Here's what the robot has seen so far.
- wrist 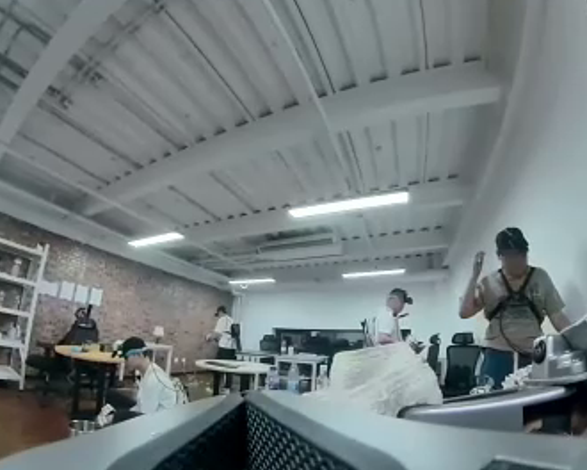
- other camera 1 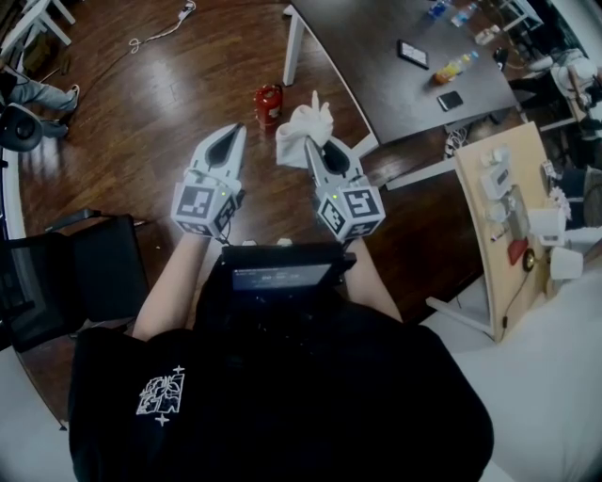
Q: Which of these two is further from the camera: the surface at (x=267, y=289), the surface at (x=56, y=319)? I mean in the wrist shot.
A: the surface at (x=267, y=289)
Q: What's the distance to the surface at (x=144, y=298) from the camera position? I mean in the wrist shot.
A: approx. 15.5 feet
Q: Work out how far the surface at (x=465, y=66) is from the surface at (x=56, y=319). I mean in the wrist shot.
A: approx. 18.4 feet
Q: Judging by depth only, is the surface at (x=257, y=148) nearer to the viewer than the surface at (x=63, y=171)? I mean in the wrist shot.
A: yes
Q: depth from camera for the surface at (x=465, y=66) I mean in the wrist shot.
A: approx. 5.7 feet
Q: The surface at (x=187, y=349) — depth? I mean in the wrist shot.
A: approx. 18.0 feet
